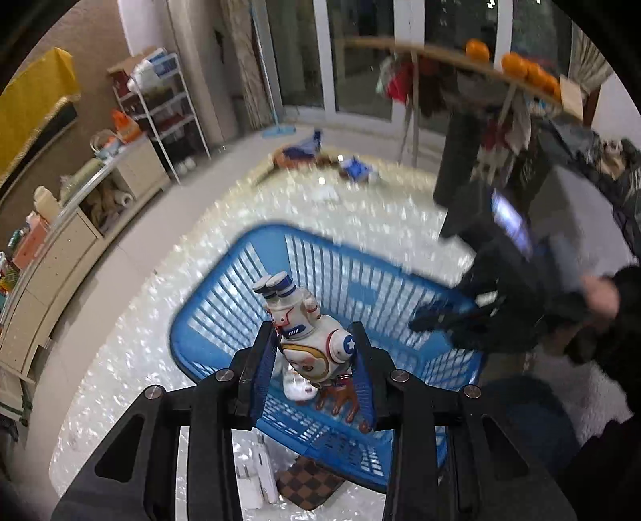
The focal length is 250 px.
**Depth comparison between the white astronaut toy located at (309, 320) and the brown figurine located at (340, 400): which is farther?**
The brown figurine.

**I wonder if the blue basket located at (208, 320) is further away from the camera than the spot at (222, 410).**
Yes.

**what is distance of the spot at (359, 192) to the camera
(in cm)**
49.2 cm.

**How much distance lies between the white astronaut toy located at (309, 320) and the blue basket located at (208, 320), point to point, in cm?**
16.2 cm.

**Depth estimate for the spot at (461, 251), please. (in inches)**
15.3 in.

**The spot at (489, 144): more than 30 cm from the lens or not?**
Yes.

